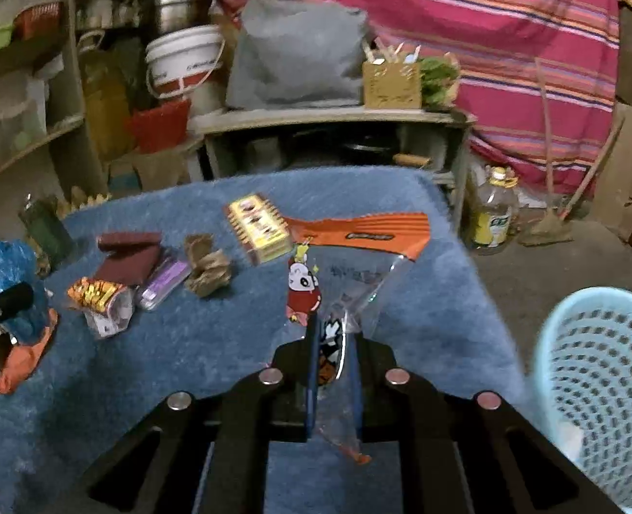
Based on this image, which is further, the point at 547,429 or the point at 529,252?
the point at 529,252

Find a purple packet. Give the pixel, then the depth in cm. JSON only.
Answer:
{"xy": [164, 279], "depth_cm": 29.7}

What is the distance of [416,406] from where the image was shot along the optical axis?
6.2 centimetres

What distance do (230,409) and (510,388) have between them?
0.195 m

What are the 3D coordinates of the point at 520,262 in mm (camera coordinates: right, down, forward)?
(798, 33, 973)

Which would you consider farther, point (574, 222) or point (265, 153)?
point (574, 222)

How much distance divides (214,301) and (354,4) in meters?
1.087

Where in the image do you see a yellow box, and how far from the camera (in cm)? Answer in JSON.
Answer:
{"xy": [258, 226], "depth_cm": 33.9}

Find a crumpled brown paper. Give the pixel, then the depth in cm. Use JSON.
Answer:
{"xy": [207, 265], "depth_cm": 28.4}

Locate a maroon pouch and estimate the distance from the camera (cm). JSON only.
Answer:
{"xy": [130, 253], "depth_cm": 31.6}

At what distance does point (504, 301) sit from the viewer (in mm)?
854

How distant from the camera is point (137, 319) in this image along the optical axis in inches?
10.45

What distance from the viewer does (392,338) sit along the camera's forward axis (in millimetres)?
221

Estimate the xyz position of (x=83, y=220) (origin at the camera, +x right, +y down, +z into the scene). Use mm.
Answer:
(-465, -64, 458)

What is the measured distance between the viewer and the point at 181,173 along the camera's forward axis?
2.338 ft

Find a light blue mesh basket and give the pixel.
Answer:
(622, 398)

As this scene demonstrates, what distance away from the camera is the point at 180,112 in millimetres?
745

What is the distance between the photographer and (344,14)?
1.985 ft

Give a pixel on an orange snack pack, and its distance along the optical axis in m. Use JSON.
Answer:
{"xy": [98, 296], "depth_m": 0.247}

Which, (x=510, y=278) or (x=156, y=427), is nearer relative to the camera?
(x=156, y=427)

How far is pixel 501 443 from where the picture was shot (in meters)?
0.046

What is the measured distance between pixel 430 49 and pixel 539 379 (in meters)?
1.135

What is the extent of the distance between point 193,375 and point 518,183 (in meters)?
1.420
